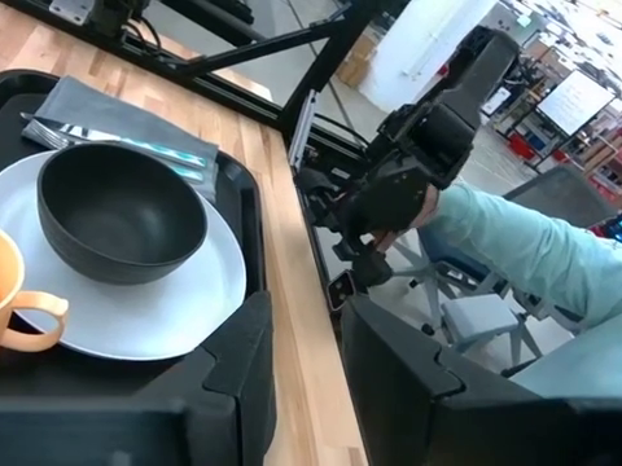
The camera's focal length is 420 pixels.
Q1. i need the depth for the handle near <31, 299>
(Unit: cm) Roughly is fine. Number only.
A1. 28

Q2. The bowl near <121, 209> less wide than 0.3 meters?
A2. yep

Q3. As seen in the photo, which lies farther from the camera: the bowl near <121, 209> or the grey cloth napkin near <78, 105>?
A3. grey cloth napkin

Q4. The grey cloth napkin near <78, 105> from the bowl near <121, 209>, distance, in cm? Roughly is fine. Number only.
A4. 19

